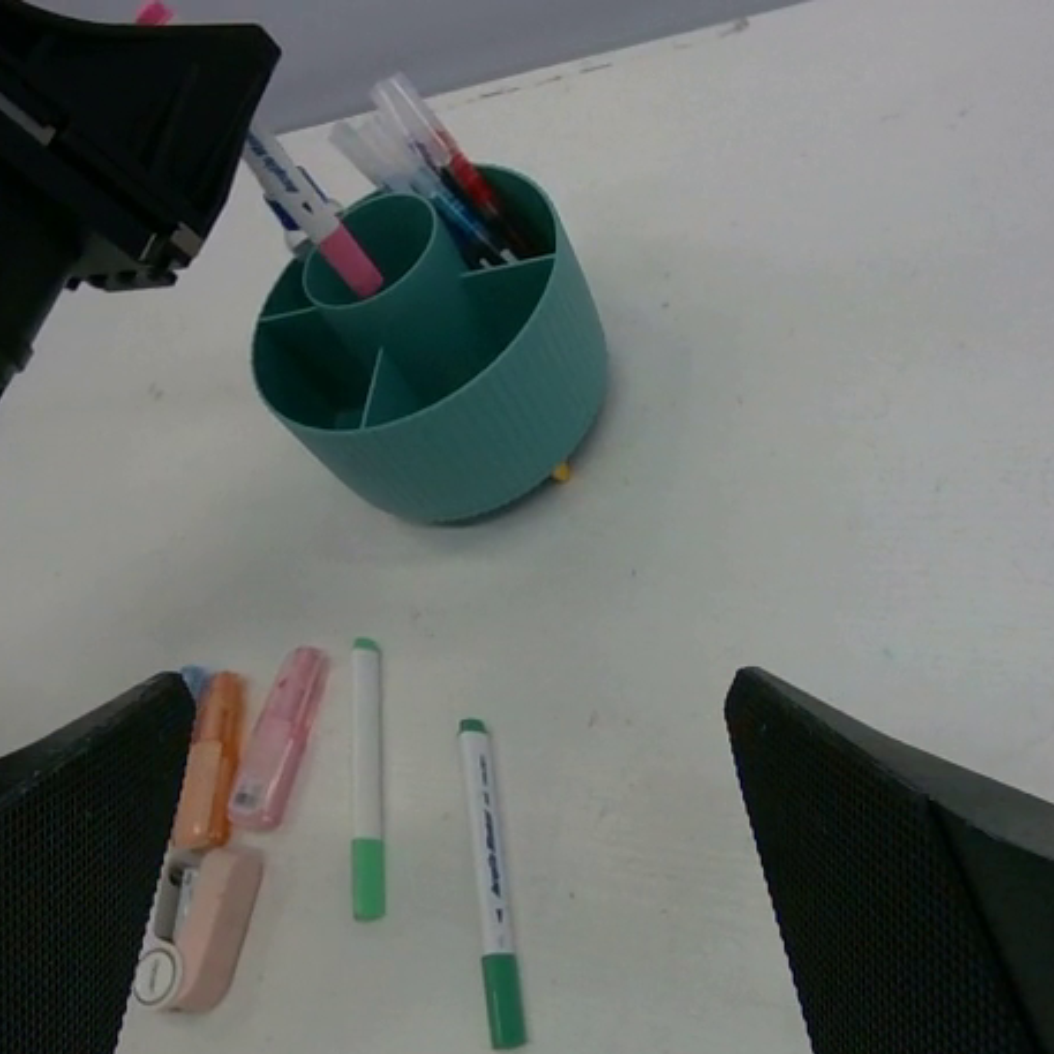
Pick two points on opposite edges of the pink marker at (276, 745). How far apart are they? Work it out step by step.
Physical size ≈ 8.5 cm
Opposite edges: (249, 830), (308, 648)
Size in pixels = √((308 - 249)² + (830 - 648)²) = 191 px
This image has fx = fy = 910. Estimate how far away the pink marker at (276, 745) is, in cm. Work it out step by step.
Distance = focal length × physical size / size in pixels = 910 × 8.5 / 191 = 40.5 cm
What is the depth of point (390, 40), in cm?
63.5
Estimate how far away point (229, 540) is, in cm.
49.5
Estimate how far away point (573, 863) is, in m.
0.34
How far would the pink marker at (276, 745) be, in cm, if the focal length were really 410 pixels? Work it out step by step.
Distance = focal length × physical size / size in pixels = 410 × 8.5 / 191 = 18.2 cm
